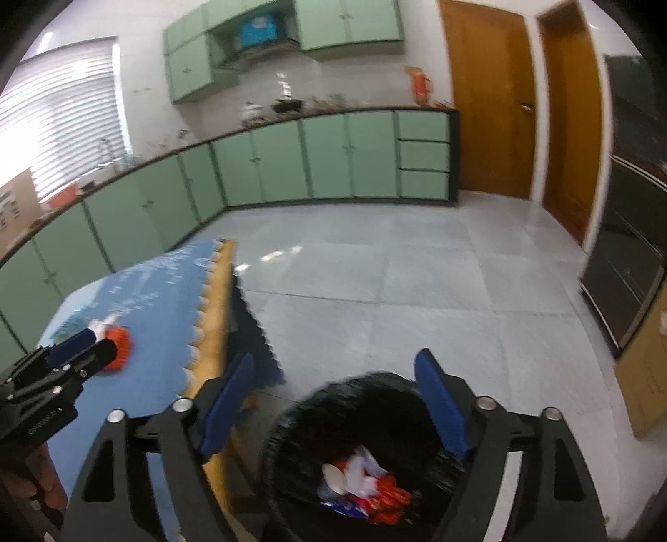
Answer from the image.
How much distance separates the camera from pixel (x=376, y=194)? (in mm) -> 1866
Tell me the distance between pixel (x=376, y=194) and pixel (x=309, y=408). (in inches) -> 69.7
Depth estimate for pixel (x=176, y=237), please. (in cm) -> 173.8
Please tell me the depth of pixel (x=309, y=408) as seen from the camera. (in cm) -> 38.6
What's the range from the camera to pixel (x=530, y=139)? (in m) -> 1.558
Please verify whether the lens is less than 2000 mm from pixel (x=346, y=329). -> Yes
